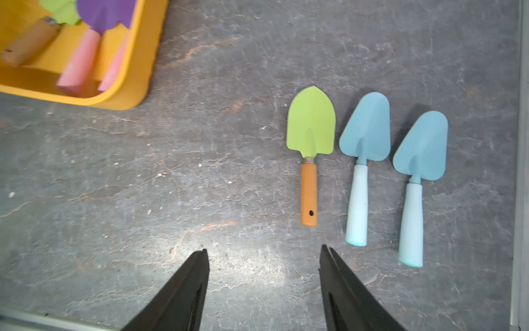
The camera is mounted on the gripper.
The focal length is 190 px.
Prompt: How far would the fingers have to move in a straight line to touch the blue shovel @ column 419, row 159?
Response: ~29.4 cm

